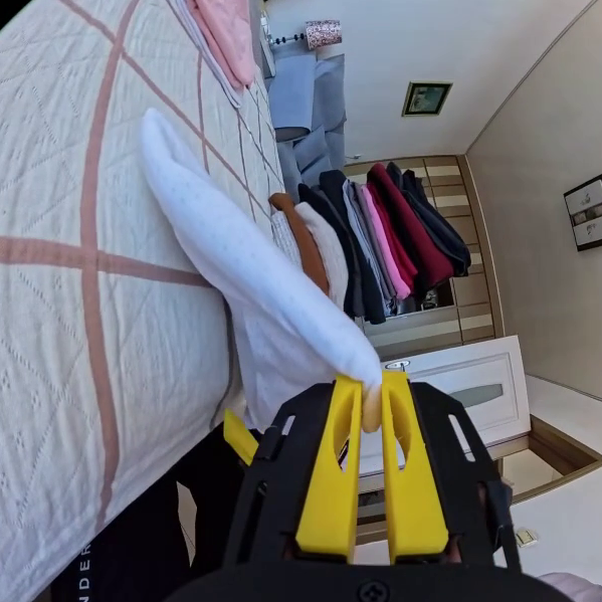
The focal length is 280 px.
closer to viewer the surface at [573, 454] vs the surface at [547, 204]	the surface at [573, 454]
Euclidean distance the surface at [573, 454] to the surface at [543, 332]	1.85 m
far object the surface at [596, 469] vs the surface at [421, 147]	the surface at [421, 147]
